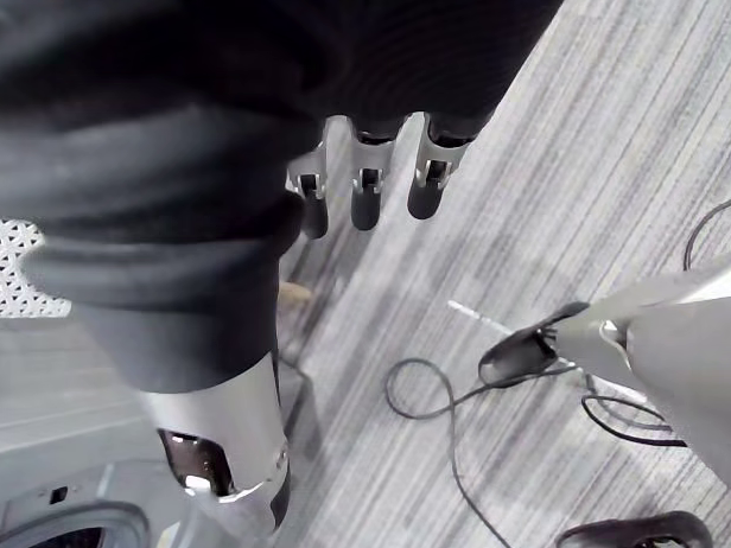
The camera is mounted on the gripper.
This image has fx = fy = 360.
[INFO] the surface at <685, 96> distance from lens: 53.6 cm
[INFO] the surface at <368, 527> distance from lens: 64.7 cm
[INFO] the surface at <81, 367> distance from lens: 44.7 cm
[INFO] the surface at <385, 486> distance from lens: 64.5 cm
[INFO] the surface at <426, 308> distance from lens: 65.0 cm
